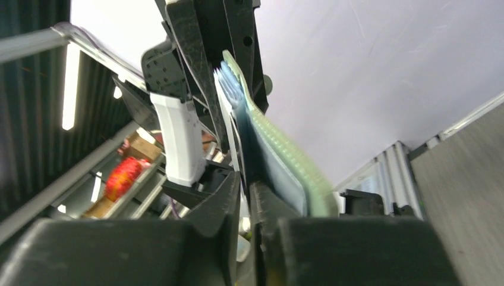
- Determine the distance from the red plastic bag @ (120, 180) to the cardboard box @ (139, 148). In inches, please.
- 27.0 inches.
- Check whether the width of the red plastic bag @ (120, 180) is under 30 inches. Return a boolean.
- True
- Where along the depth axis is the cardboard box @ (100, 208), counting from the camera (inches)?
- 133.3 inches.
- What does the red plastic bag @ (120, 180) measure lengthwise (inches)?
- 26.5 inches.
